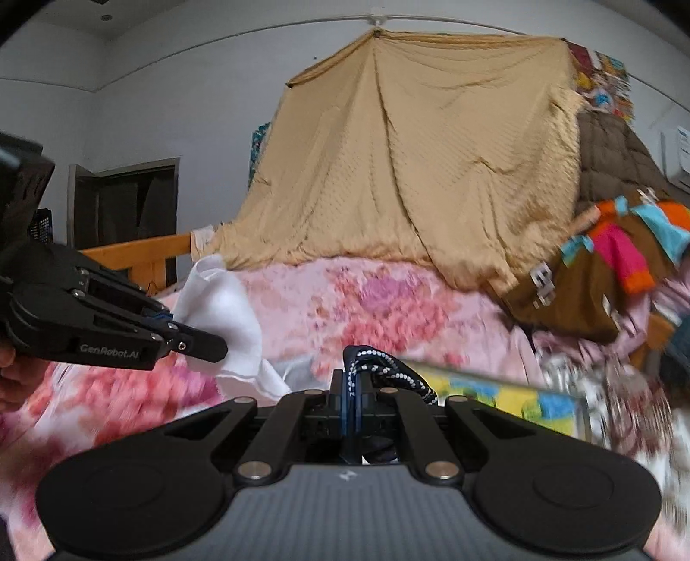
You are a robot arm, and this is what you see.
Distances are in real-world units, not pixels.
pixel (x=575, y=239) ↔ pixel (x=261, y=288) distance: 76.2 cm
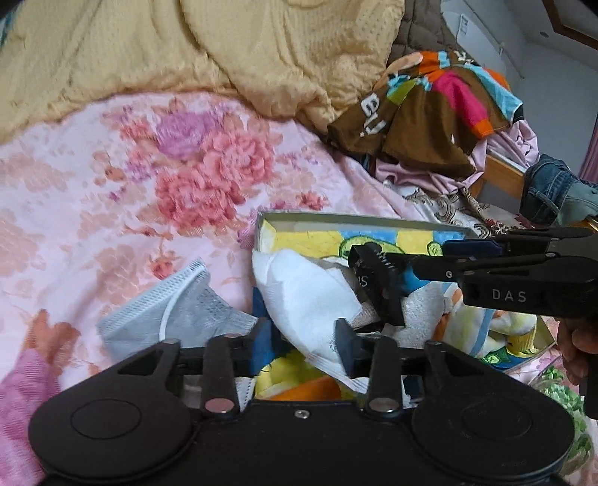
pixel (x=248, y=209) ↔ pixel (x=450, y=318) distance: 30.4 cm
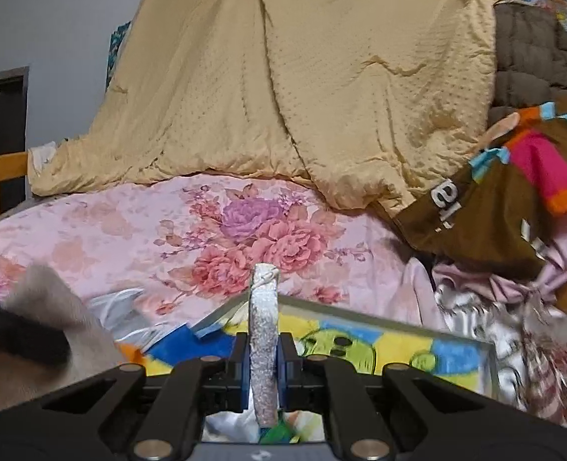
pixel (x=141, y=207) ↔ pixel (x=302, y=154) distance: 37.2 cm
